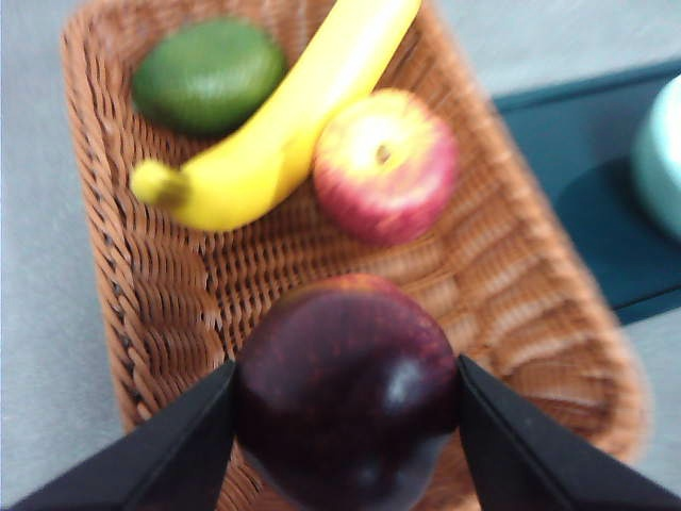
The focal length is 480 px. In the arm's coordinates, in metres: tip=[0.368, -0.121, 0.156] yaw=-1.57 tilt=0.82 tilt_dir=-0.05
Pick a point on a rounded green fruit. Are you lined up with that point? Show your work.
Rounded green fruit: at (208, 73)
Spot straight below the gripper: (352, 372)
Offset right in the image ≈ -0.067 m
Offset up in the image ≈ 0.160 m
Image right, in the arm's axes = (cos(yaw), sin(yaw)) = (cos(-1.57), sin(-1.57)) = (0.001, -1.000)
Image up, in the arm's axes = (-sin(yaw), cos(yaw)) = (1.000, 0.001)
Move = offset right × image right + offset up × image up = -0.067 × (0.001, -1.000) + 0.160 × (1.000, 0.001) = (0.160, 0.067) m
Goal = tip + move = (0.368, -0.121) + (0.160, 0.067) = (0.528, -0.054) m
Length of the move = √(0.160² + 0.067²) = 0.173 m
Lined up (within 0.02 m)? 0.173 ≥ 0.02, so no
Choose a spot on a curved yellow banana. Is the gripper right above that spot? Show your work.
Curved yellow banana: at (282, 121)
Spot straight below the gripper: (352, 372)
Offset right in the image ≈ -0.030 m
Offset up in the image ≈ 0.137 m
Image right, in the arm's axes = (cos(yaw), sin(yaw)) = (cos(-1.57), sin(-1.57)) = (0.001, -1.000)
Image up, in the arm's axes = (-sin(yaw), cos(yaw)) = (1.000, 0.001)
Move = offset right × image right + offset up × image up = -0.030 × (0.001, -1.000) + 0.137 × (1.000, 0.001) = (0.137, 0.030) m
Goal = tip + move = (0.368, -0.121) + (0.137, 0.030) = (0.505, -0.091) m
Length of the move = √(0.137² + 0.030²) = 0.140 m
Lined up (within 0.02 m)? 0.140 ≥ 0.02, so no
